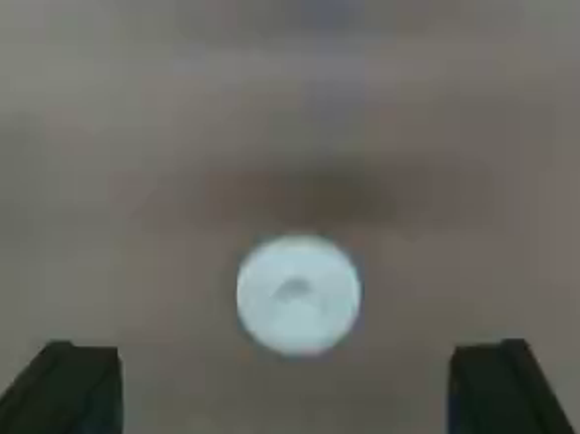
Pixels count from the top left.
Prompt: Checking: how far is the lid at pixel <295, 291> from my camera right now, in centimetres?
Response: 37.7 centimetres

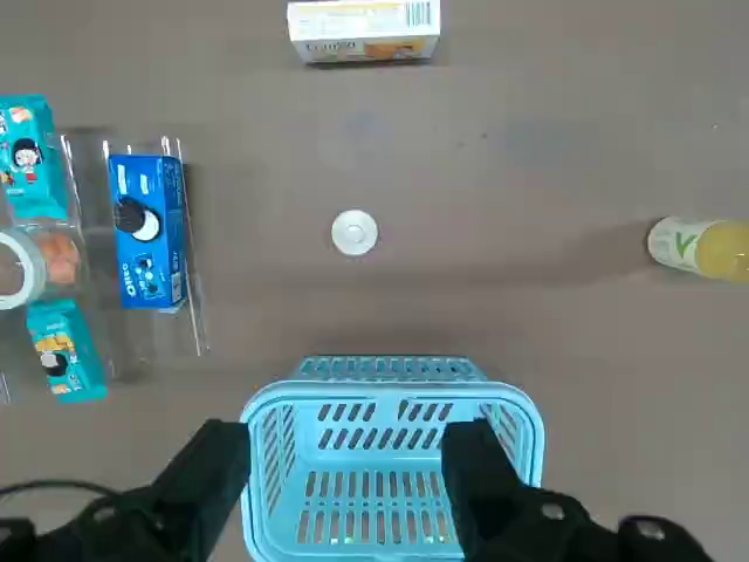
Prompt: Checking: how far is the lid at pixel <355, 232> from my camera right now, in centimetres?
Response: 59.6 centimetres

